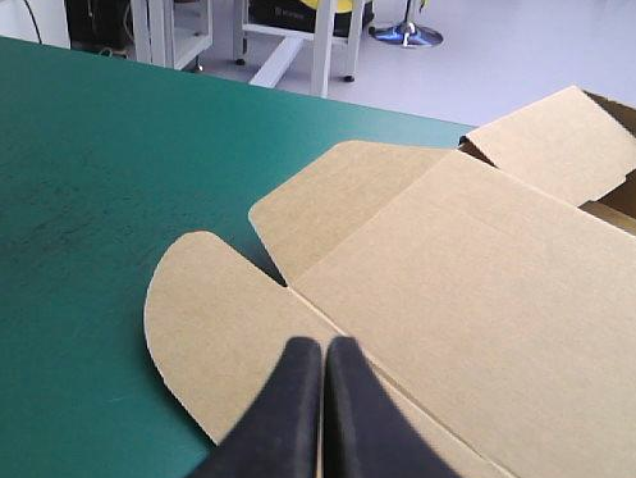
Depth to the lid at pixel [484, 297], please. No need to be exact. 38 centimeters
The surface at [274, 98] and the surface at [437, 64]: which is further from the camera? the surface at [437, 64]
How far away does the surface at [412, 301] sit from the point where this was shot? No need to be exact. 39 centimeters
